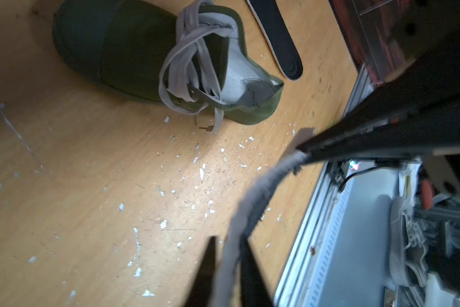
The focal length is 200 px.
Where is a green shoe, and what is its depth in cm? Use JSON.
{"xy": [178, 61], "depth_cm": 17.9}
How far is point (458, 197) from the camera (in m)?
0.099
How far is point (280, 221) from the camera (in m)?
0.364
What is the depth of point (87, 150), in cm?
20.1
